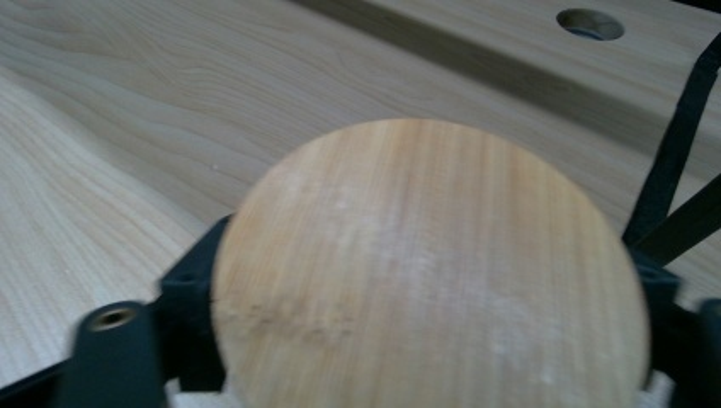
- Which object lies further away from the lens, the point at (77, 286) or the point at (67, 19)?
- the point at (67, 19)
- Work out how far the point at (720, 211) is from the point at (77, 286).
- 25 cm
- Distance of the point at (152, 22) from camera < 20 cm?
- nope
